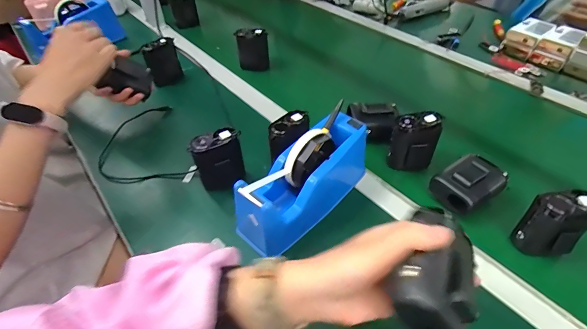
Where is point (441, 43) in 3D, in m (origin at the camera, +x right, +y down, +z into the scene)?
(0.379, -0.309, 0.845)

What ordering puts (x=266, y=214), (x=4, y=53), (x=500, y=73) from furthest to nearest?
(x=500, y=73) → (x=4, y=53) → (x=266, y=214)

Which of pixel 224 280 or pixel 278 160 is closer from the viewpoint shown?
pixel 224 280

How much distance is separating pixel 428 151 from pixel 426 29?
62.0 centimetres

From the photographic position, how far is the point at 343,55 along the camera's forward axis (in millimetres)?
1364

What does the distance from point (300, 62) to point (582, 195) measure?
44.41 inches

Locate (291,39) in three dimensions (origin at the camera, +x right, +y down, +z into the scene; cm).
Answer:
(-0.9, -50.2, 132.8)

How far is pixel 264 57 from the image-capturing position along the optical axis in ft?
2.513

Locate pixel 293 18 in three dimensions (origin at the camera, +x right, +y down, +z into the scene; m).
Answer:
(-0.001, -0.568, 1.283)

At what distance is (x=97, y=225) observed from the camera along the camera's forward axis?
2.020 feet

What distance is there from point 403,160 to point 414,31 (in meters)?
0.626

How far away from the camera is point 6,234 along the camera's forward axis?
35.5 centimetres

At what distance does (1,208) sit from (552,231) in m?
0.602

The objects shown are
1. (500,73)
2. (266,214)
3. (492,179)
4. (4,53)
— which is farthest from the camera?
(500,73)

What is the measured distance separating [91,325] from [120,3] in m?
1.077

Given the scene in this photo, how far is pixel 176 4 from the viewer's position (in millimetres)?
921

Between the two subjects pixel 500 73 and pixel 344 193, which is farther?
pixel 500 73

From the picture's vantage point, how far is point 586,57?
68.0 centimetres

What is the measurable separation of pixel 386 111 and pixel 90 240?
0.579 meters

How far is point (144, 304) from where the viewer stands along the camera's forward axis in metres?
0.261

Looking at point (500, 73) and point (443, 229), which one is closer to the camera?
point (443, 229)

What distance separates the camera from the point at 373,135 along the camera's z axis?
1.833ft

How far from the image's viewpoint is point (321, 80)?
1.415 m
